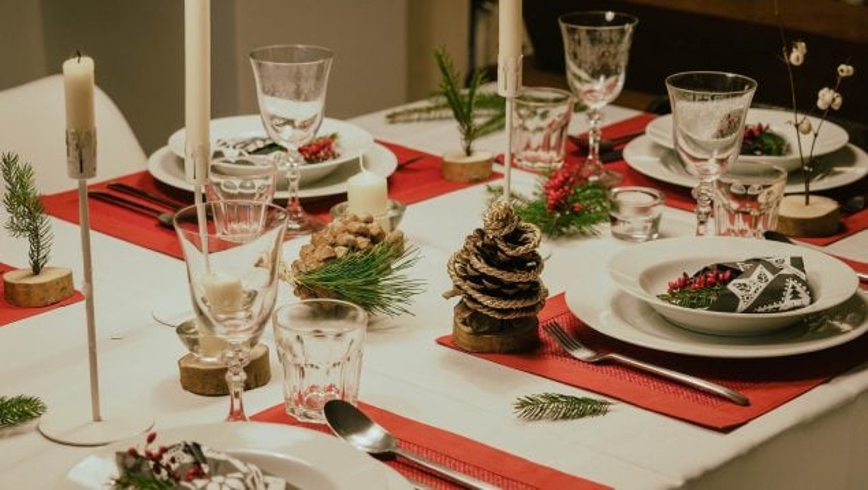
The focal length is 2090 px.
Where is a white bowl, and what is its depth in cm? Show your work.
Location: (256, 129)
Edges: (177, 132), (368, 148)
Size in pixels = sqrt((368 - 177)^2 + (148 - 132)^2) = 192 px
Physical size: about 22.1 cm
Depth = focal length * physical size / size in pixels = 2090 * 22.1 / 192 = 240.6 cm
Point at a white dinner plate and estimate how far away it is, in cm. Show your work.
Location: (320, 188)
Edges: (151, 171), (394, 171)
Size in pixels = 394 - 151 = 243 px
Physical size: about 27.0 cm
Depth = focal length * physical size / size in pixels = 2090 * 27.0 / 243 = 232.2 cm
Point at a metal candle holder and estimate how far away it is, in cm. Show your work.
Location: (70, 418)
Edges: (81, 133), (92, 445)
Size in pixels = sqrt((92 - 81)^2 + (445 - 133)^2) = 312 px
Physical size: about 25.4 cm
Depth = focal length * physical size / size in pixels = 2090 * 25.4 / 312 = 170.1 cm
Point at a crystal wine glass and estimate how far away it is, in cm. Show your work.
Location: (233, 278)
Edges: (230, 201), (238, 418)
Size in pixels = sqrt((238 - 230)^2 + (418 - 201)^2) = 217 px
Physical size: about 17.2 cm
Depth = focal length * physical size / size in pixels = 2090 * 17.2 / 217 = 165.7 cm
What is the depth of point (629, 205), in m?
2.130
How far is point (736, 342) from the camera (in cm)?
183.5
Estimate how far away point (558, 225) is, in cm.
215.8
